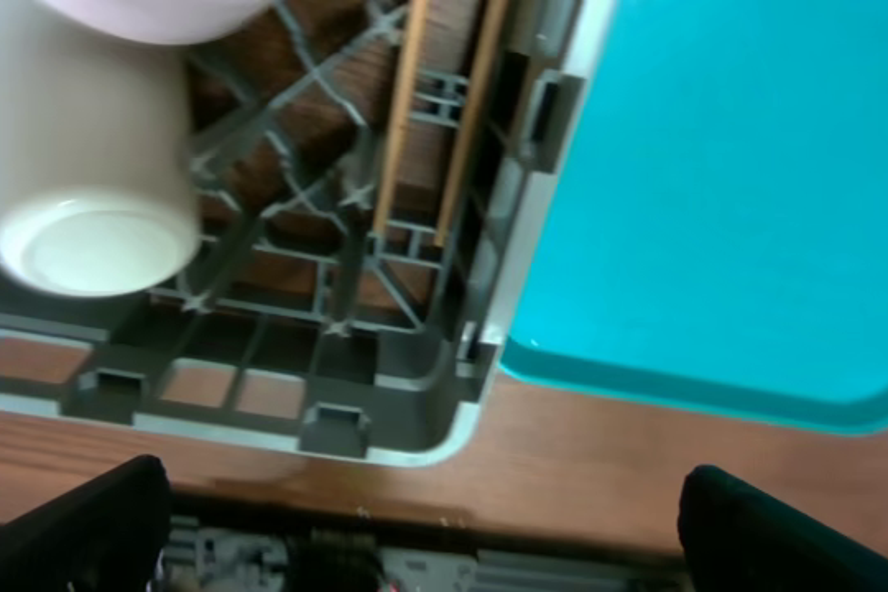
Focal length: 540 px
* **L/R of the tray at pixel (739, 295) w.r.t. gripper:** right
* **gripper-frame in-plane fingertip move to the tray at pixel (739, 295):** 178 millimetres right, 61 millimetres down
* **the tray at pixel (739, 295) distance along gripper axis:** 204 millimetres
